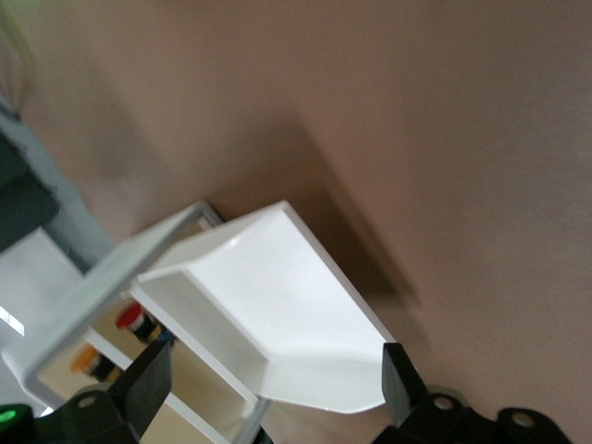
What's the depth to pixel (191, 122) in mm?
425mm
Relative to pixel (484, 123), how far back does pixel (340, 280) sit in mm?
78mm
In this picture, how far from the camera is pixel (338, 175) in mm?
362mm
How big is the depth gap between pixel (465, 249) and pixel (402, 58) in mm?
81mm
Compute the norm of the vector from pixel (484, 123) to pixel (340, 280). (Unit: mm)
176mm
How much distance separates the camera from pixel (150, 38) in mm?
371mm
Next, the distance between pixel (402, 58) and pixel (465, 249). (Unit: mm)
185mm
